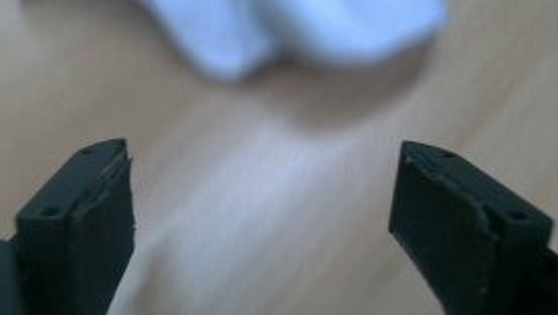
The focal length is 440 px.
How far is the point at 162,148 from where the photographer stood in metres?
0.143

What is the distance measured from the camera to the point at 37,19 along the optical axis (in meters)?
0.162

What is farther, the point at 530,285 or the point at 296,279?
the point at 296,279

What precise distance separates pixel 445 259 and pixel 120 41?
5.24 inches

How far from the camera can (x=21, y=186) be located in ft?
0.430

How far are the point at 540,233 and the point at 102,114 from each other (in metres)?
0.128

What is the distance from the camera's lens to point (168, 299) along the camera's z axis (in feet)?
0.400

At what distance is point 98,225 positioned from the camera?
0.080 metres

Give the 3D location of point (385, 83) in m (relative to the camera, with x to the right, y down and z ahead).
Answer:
(0.038, -0.027, 0.166)

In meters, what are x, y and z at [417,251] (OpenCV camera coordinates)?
(0.030, 0.021, 0.099)

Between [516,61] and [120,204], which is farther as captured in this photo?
[516,61]

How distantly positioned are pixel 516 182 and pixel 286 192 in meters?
0.078

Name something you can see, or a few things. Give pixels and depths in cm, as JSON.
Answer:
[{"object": "crumpled sock", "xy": [251, 1], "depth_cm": 15.5}]

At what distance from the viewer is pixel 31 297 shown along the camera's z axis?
0.231 ft

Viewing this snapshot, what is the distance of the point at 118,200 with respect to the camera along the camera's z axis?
0.298 feet

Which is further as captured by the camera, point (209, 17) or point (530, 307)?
point (209, 17)

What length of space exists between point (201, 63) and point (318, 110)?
0.044m

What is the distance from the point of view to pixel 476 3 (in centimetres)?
19.0
